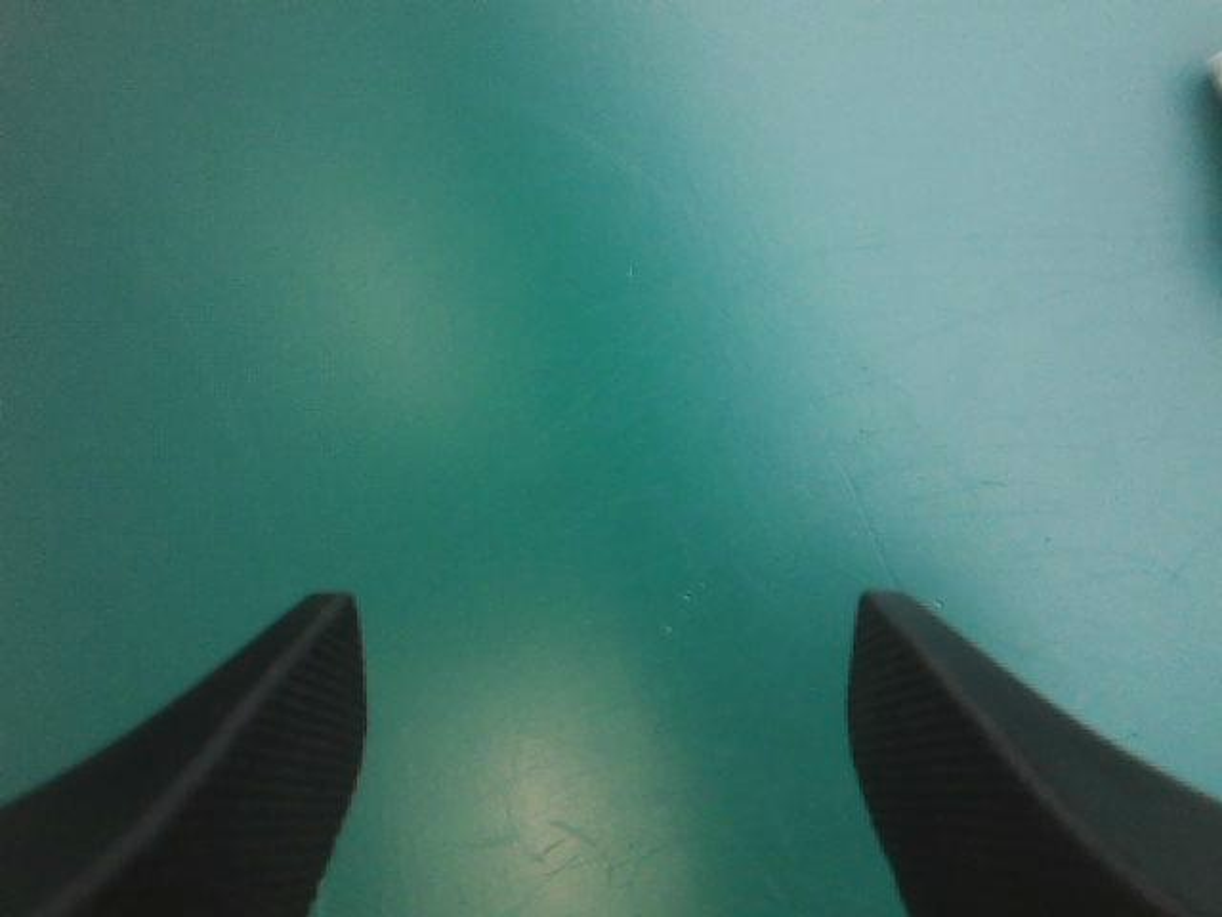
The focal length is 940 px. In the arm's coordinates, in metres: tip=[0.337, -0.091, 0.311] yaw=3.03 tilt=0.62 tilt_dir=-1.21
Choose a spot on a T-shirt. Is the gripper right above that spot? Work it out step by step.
T-shirt: pixel (1211, 73)
Going straight down, the gripper lands at: (811, 606)
Gap right in the image ≈ 0.144 m
Gap up in the image ≈ 0.174 m
Image right, in the arm's axes = (cos(yaw), sin(yaw)) = (cos(3.03), sin(3.03)) = (-0.994, 0.111)
Image up, in the arm's axes = (-sin(yaw), cos(yaw)) = (-0.111, -0.994)
Move = gap right · image right + gap up · image up = 0.144 · (-0.994, 0.111) + 0.174 · (-0.111, -0.994) = (-0.162, -0.157) m
Target = tip + move = (0.337, -0.091) + (-0.162, -0.157) = (0.175, -0.248) m
Length of the move = √((-0.162)² + (-0.157)²) = 0.226 m
Lined up (within 0.02 m)? 0.226 ≥ 0.02, so no
